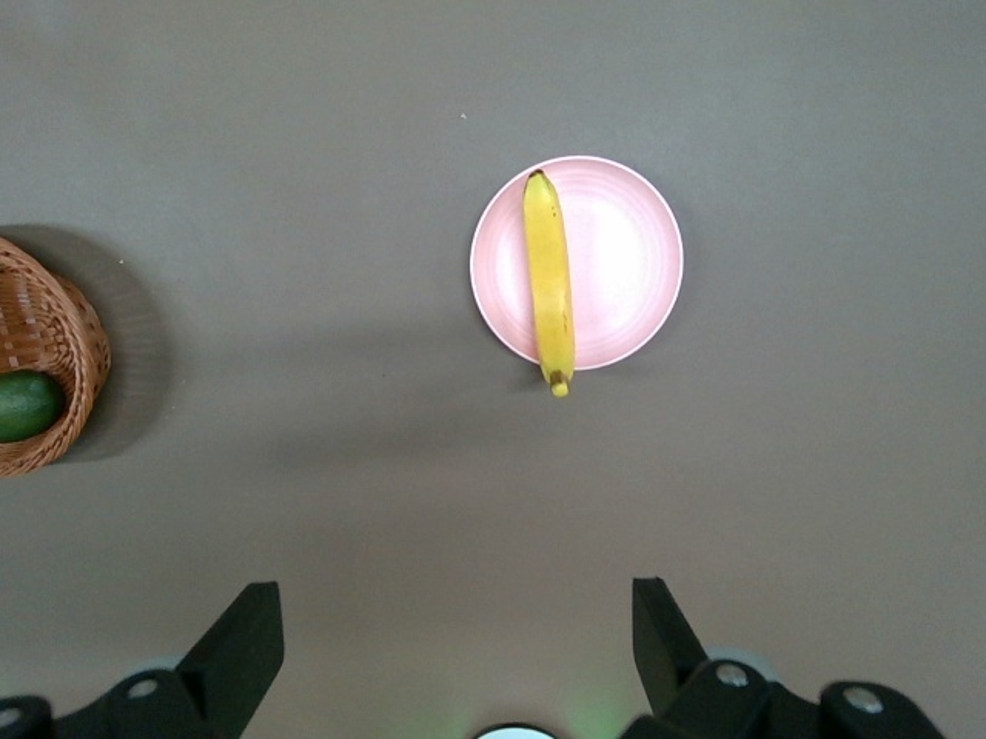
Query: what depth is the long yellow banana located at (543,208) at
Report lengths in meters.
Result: I'd say 0.510 meters.
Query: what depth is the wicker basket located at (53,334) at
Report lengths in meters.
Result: I'd say 0.603 meters.
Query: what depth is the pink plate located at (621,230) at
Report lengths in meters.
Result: I'd say 0.554 meters.
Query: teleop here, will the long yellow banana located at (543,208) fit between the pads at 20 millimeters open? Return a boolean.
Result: false
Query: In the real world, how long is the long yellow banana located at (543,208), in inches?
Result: Maybe 7.9 inches.
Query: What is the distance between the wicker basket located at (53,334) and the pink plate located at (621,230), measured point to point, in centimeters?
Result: Approximately 57.9 centimeters.
